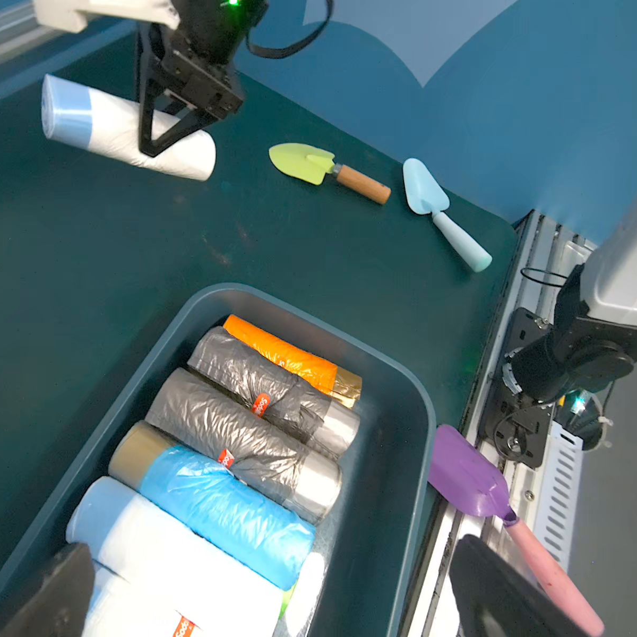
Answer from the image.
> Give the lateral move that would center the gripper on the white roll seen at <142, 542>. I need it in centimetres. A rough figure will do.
8 cm to the left
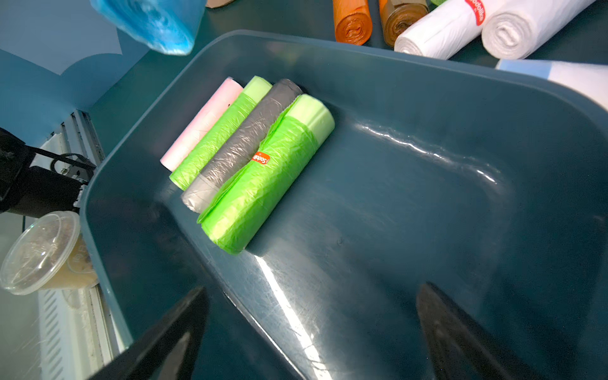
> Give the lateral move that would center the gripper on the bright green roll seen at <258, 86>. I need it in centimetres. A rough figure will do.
6 cm to the left
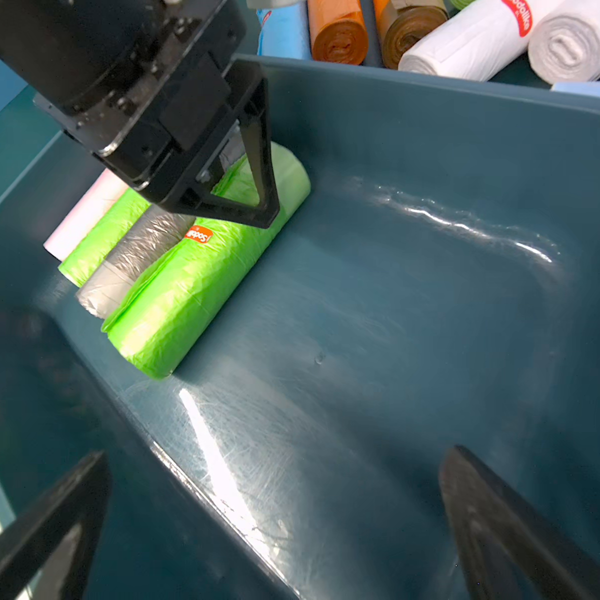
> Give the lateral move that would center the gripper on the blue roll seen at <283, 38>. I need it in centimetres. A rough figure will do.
1 cm to the right
